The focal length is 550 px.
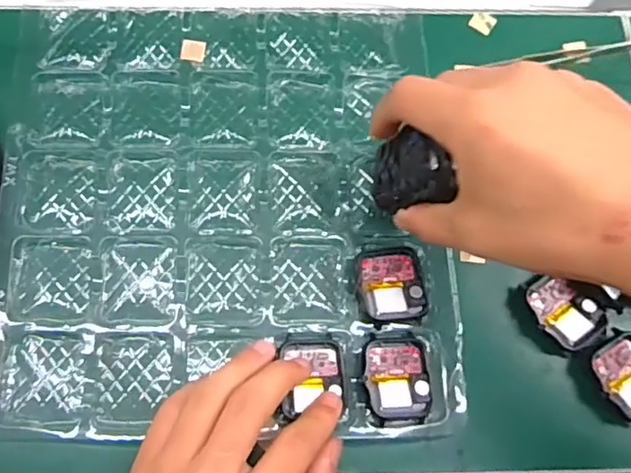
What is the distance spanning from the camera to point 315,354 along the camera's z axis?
315 mm

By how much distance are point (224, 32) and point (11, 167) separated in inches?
6.46

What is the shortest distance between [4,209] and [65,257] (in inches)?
1.81

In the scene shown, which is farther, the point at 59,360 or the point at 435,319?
the point at 435,319

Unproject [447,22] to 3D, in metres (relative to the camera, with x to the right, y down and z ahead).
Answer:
(0.087, -0.147, 0.400)

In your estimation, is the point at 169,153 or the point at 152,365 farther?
the point at 169,153

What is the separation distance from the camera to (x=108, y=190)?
326mm

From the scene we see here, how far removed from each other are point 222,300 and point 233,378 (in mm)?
54

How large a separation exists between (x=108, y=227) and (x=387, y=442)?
0.660ft

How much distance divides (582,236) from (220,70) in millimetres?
235

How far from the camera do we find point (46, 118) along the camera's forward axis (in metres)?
0.329

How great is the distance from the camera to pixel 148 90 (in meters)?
0.349

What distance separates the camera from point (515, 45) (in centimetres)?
40.6

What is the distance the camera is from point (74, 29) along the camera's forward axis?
13.76 inches

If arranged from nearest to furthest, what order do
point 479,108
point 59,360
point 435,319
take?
point 479,108 → point 59,360 → point 435,319

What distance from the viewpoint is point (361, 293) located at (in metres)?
0.327

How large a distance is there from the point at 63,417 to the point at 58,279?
78 mm

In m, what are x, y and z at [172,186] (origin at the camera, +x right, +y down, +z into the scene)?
(-0.089, -0.031, 0.332)

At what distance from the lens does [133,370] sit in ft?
0.978

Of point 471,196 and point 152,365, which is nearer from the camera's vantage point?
point 471,196

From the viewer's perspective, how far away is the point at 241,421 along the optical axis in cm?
26.3

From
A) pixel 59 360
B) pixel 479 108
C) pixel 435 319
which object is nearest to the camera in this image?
pixel 479 108

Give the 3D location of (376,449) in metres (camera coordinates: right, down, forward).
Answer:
(0.031, 0.117, 0.314)
